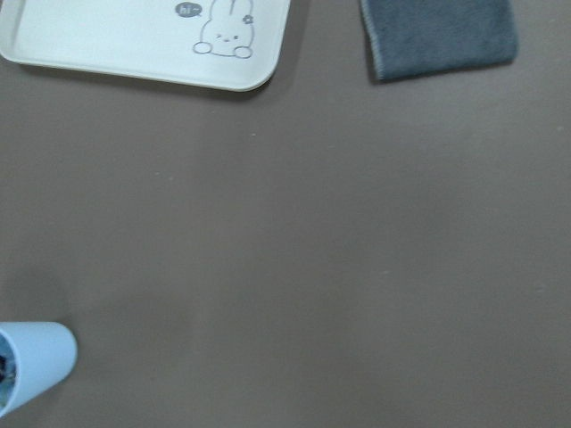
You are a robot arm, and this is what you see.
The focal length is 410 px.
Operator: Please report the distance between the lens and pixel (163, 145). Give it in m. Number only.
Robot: 0.404
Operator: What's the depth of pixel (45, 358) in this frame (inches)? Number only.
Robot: 13.6
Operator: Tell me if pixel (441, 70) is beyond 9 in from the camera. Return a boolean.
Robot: True
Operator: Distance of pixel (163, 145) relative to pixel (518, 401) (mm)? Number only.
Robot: 393
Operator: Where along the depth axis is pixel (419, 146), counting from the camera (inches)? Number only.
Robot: 15.0
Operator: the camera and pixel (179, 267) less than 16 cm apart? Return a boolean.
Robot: False
